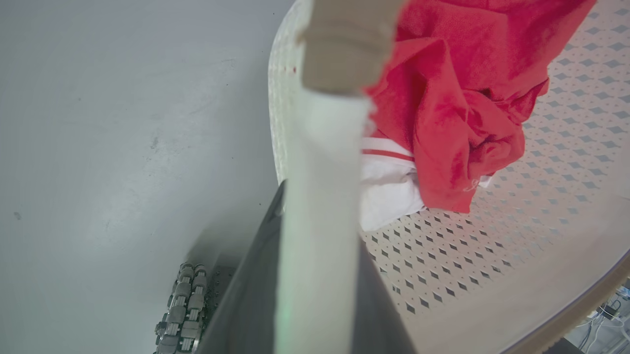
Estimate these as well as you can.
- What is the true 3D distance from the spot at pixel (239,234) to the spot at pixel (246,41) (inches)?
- around 13.6 inches
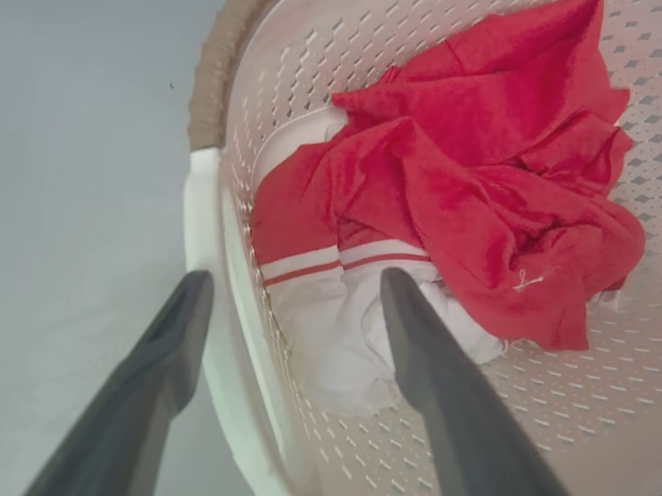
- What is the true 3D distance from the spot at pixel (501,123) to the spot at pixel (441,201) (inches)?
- around 2.4 inches
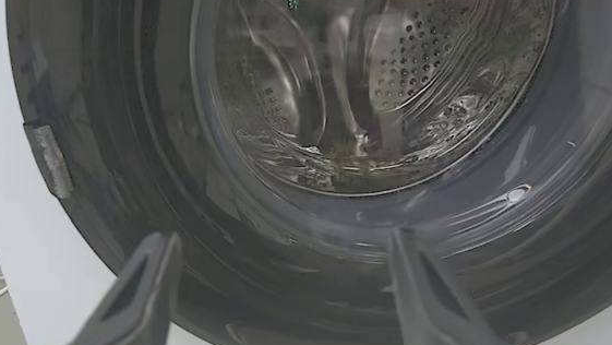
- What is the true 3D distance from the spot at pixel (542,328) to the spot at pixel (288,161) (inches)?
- around 9.9 inches
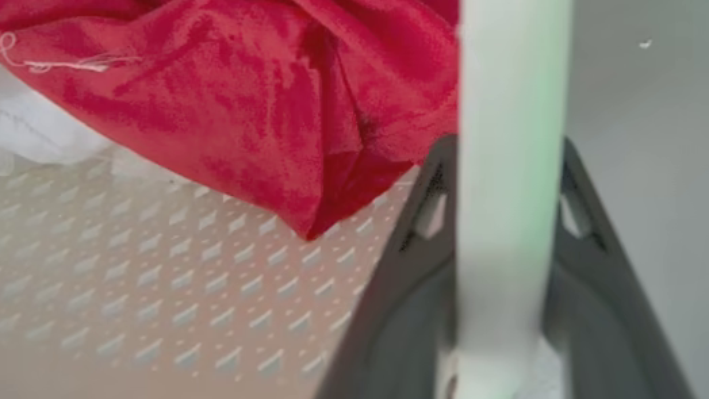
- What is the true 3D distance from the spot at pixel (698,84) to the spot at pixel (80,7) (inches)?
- around 8.7 inches
